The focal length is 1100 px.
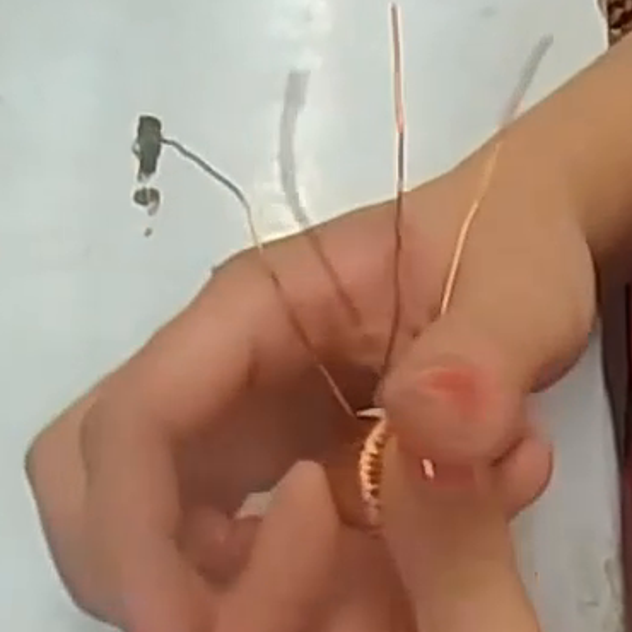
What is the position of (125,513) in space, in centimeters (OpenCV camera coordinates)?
(-3.2, 3.3, 18.3)

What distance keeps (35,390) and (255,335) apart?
15.4 cm

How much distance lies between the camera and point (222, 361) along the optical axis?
0.19 m

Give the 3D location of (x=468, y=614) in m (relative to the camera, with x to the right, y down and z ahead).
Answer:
(0.024, 0.047, 0.175)

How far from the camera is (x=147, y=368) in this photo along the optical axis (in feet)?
0.63

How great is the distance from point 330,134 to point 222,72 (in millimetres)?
42

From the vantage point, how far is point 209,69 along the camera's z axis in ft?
1.17

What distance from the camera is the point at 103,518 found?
18.7cm

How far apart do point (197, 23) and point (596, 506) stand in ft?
0.66

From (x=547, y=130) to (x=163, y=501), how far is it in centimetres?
13.7

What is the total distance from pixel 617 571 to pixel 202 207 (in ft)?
0.53

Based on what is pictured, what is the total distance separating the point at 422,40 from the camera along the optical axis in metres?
0.36

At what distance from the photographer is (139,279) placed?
13.21 inches

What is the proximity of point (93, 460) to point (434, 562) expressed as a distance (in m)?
0.06

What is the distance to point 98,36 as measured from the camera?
1.185 feet

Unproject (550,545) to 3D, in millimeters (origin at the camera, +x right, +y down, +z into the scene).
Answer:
(66, 64, 310)

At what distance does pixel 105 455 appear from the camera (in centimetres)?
18.8

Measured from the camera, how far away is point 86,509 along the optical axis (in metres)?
0.19
